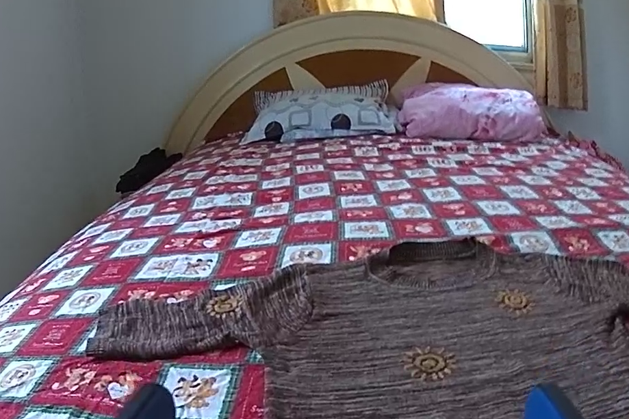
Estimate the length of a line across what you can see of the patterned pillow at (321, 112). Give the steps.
Real size ~ 55.6 cm
Edge pixels: (255, 119), (391, 106)
Size in the image = sqrt((391 - 255)**2 + (119 - 106)**2) = 137 px
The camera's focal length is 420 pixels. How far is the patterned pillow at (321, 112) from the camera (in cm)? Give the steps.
Distance from the camera = focal length * real size / size in the image = 420 * 55.6 / 137 = 170.5 cm
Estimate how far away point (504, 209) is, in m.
0.797
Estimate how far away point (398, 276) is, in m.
0.568
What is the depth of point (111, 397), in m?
0.369
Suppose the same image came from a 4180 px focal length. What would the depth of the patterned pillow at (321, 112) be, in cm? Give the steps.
Distance from the camera = focal length * real size / size in the image = 4180 * 55.6 / 137 = 1696.4 cm
